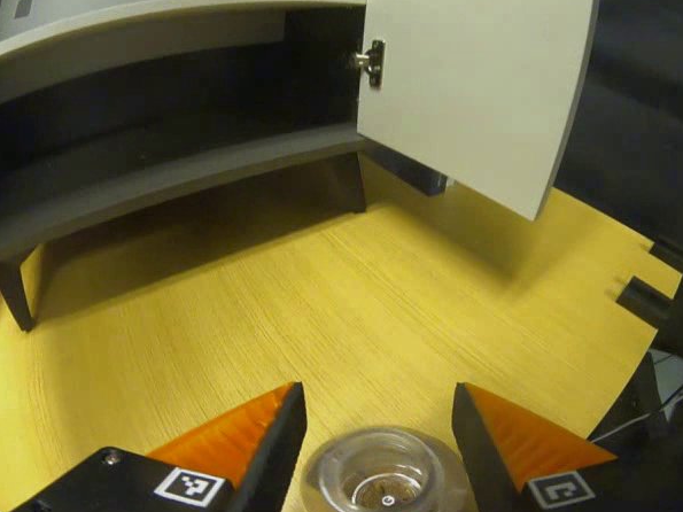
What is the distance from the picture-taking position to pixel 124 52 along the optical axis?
1.246 feet

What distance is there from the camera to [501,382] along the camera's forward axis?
0.836ft

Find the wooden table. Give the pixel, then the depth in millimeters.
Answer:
[292,303], 327 millimeters

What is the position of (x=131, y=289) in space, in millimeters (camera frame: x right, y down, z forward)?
(-220, 42, 337)

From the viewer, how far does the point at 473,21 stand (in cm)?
20.4

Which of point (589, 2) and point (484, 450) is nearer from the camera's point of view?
point (484, 450)

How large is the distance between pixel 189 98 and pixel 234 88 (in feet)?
0.24

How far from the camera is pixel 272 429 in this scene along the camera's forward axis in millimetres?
111

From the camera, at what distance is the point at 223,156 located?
33.6 centimetres

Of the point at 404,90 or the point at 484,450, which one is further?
the point at 404,90

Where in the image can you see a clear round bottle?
(385, 489)

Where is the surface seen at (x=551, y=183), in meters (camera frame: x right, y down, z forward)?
(0.143, -0.056, 0.217)

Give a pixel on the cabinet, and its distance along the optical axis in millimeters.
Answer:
(165,108), 471 millimeters

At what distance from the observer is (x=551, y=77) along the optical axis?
0.18 meters

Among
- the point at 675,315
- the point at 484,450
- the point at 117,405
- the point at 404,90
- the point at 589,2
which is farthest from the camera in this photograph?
the point at 675,315

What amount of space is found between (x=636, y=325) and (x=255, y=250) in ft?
1.38

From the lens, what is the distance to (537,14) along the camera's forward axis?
16.0 cm

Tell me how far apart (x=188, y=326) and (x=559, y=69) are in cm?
36.2

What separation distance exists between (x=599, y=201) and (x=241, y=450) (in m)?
1.13

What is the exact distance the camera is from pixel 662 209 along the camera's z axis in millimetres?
704
